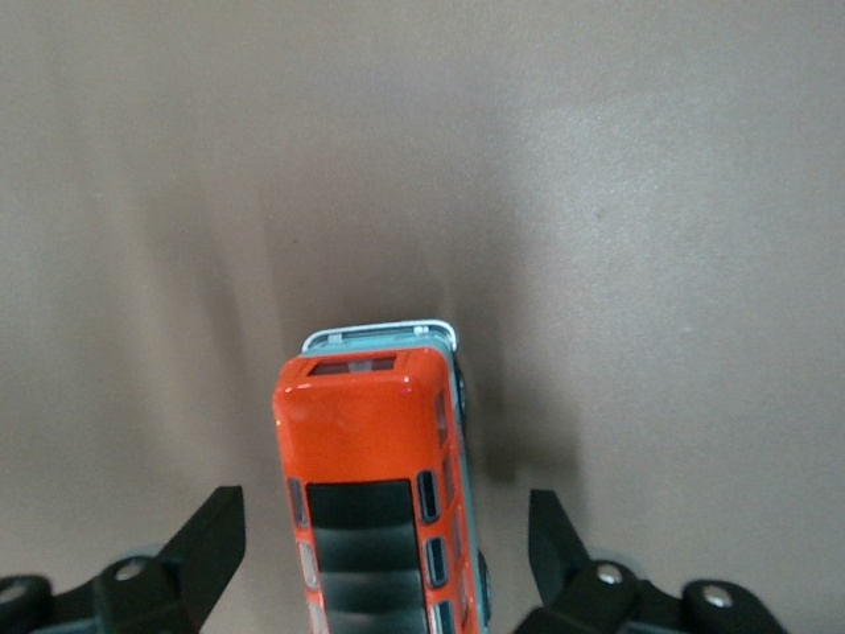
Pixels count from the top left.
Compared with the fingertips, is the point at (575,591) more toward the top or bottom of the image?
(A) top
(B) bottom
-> (B)
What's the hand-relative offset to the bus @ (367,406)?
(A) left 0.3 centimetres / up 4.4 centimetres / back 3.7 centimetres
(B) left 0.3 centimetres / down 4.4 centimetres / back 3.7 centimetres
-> (A)
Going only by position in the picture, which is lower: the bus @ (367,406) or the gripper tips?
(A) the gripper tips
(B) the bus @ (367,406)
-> (A)
